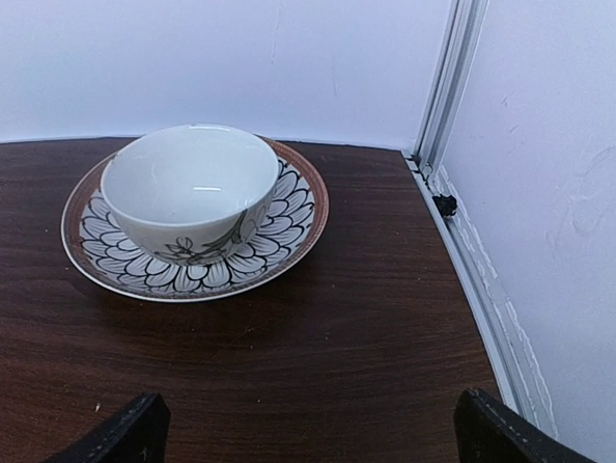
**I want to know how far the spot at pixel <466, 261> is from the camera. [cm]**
about 33.1 centimeters

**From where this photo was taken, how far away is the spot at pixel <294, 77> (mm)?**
about 385 millimeters

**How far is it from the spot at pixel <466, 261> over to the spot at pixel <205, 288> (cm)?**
about 25.3 centimeters

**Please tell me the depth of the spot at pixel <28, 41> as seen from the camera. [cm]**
about 30.6 centimeters

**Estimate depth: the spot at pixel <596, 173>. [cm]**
about 18.7 centimeters

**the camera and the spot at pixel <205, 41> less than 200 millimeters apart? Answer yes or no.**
no

